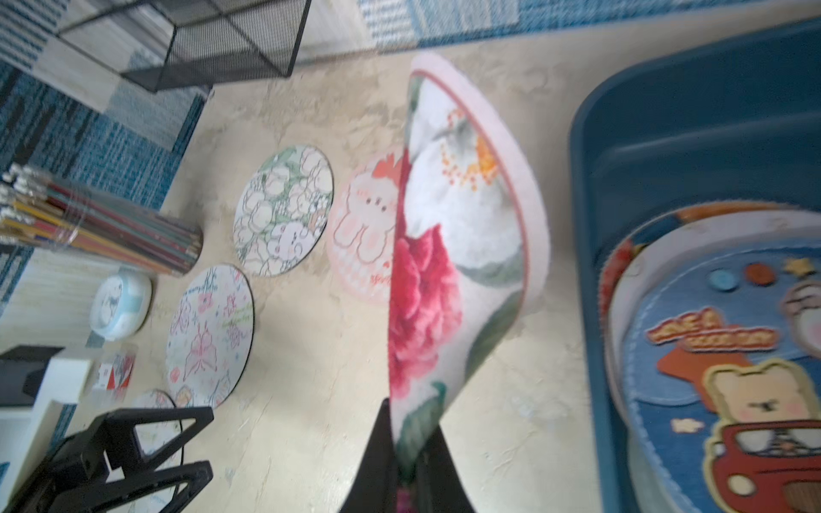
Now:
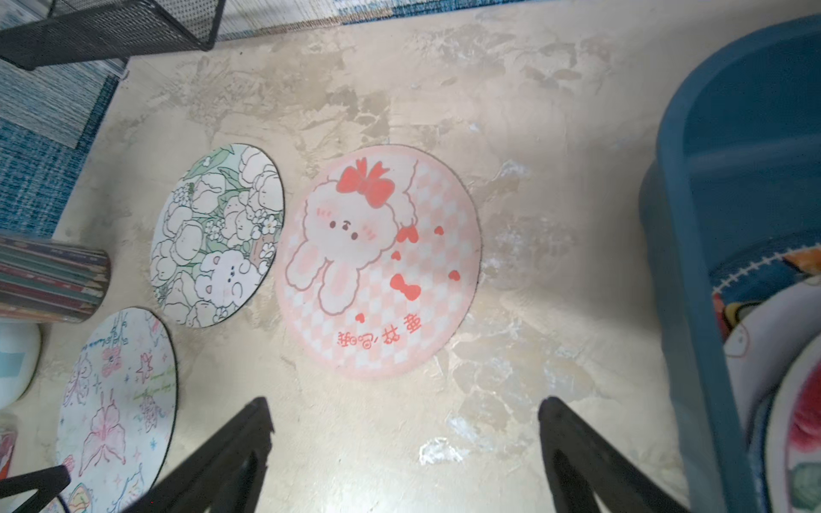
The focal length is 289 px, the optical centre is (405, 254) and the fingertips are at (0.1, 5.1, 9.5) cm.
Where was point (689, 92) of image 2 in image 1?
[589, 105]
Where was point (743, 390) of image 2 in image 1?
[633, 295]
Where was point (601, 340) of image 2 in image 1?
[552, 272]
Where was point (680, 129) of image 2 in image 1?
[582, 128]
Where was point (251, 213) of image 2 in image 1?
[309, 195]
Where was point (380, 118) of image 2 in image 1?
[405, 124]
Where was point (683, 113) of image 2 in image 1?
[585, 118]
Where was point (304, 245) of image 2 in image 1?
[347, 216]
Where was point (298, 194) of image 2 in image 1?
[343, 180]
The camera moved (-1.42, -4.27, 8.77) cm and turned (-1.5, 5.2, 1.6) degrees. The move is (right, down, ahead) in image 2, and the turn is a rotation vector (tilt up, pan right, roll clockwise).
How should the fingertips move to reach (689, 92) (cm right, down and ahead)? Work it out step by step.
In image 1: (589, 105)
Lens distortion: small
Corrected for the turn = (589, 105) rotated by (1.5, -5.2, -1.6) degrees = (552, 99)
Shift in x = 552 − 689 = -137 px
Pixels from centre = 552 − 405 = 147 px
Depth = (focal length × move right − pixels from centre × move ahead) / shift = (289 × (-1.42) − 147 × 8.77) / (-137) = (-410.38 − 1289.19) / (-137) = -1699.57 / (-137) = 12.4 cm
Right of the camera ≈ 12.2 cm
Down from the camera ≈ -6.5 cm
From the fingertips = (right, down, depth) − fingertips = (12.2, -6.5, 12.4) − (0.1, 5.1, 9.5) = (12.1, -11.6, 2.9) cm
Would the fingertips close on that exact spot? no
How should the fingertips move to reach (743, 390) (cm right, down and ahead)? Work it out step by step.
In image 1: (633, 295)
Lens distortion: small
Corrected for the turn = (633, 295) rotated by (1.5, -5.2, -1.6) degrees = (593, 279)
Shift in x = 593 − 743 = -150 px
Pixels from centre = 593 − 405 = 188 px
Depth = (focal length × move right − pixels from centre × move ahead) / shift = (289 × (-1.42) − 188 × 8.77) / (-150) = (-410.38 − 1648.76) / (-150) = -2059.14 / (-150) = 13.7 cm
Right of the camera ≈ 16.1 cm
Down from the camera ≈ 6.0 cm
From the fingertips = (right, down, depth) − fingertips = (16.1, 6.0, 13.7) − (0.1, 5.1, 9.5) = (16.0, 0.9, 4.2) cm
Would the fingertips close on that exact spot? no
